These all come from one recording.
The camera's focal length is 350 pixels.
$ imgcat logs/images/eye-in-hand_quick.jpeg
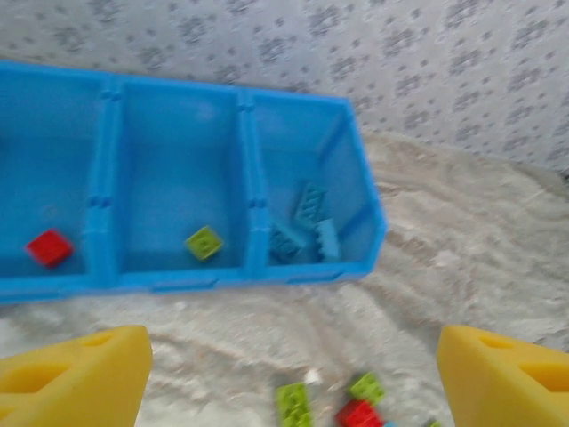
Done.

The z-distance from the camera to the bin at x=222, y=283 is 39.2 centimeters.
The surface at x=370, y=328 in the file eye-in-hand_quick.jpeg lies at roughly 46.3 centimeters from the camera.
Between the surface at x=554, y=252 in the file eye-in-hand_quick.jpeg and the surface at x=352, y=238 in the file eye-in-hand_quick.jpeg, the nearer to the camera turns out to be the surface at x=352, y=238 in the file eye-in-hand_quick.jpeg.
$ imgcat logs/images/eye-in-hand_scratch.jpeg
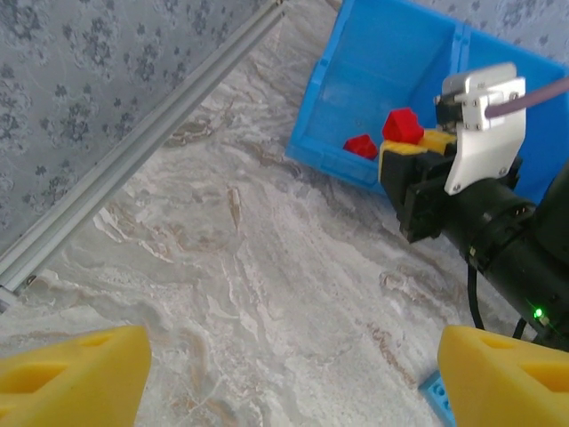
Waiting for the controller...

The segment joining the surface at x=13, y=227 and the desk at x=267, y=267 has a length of 26.7 centimeters.
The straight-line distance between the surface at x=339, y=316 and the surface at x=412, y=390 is 10.0 centimeters.
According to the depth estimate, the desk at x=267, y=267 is 37.2 centimeters from the camera.
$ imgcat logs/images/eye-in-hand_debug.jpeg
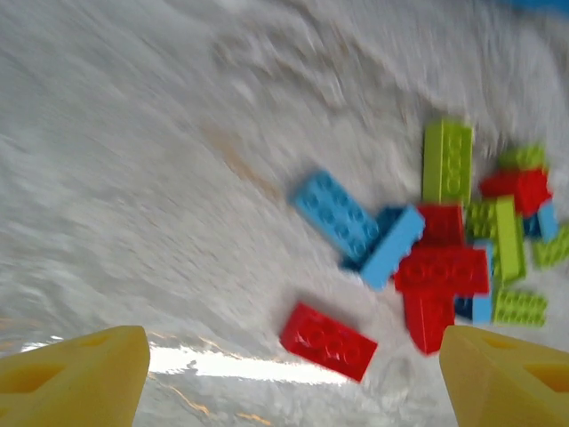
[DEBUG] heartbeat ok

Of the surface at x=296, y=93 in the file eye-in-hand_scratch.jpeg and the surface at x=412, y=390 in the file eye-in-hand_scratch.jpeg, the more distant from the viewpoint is the surface at x=296, y=93 in the file eye-in-hand_scratch.jpeg.
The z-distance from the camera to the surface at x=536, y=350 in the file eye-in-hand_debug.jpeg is 7.4 centimeters.
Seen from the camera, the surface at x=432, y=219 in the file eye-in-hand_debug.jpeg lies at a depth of 26.8 centimeters.
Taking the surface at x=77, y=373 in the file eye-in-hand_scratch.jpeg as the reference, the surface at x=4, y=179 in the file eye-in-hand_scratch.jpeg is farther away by 25.4 centimeters.
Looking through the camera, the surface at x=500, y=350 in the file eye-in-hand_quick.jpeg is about 7.4 centimeters away.
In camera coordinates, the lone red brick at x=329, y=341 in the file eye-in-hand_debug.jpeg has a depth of 24.0 centimeters.
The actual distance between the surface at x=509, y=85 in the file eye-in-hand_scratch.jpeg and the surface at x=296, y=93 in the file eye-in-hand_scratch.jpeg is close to 31.3 centimeters.
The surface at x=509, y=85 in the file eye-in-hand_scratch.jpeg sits 21.8 centimeters from the camera.
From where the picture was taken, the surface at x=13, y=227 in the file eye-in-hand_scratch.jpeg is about 35.9 centimeters away.
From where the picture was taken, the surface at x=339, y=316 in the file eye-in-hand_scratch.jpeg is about 36.4 centimeters away.
